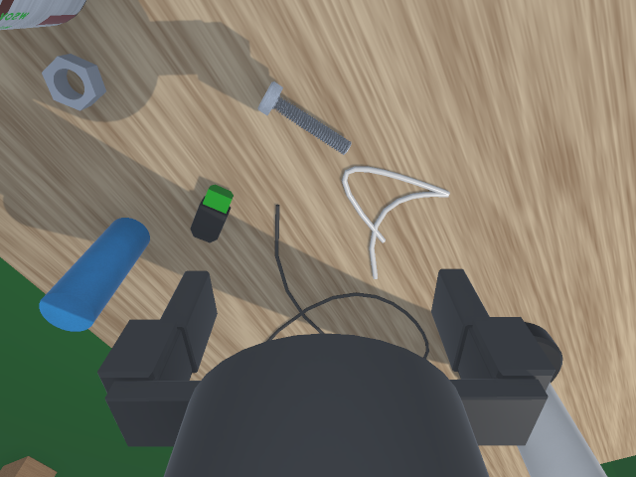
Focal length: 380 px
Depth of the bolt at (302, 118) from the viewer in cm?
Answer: 22.8
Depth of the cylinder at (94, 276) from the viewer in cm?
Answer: 22.3
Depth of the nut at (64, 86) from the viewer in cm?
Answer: 22.4
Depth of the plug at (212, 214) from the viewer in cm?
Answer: 25.8
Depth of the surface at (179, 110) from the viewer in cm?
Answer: 23.8
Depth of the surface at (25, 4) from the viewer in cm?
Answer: 16.2
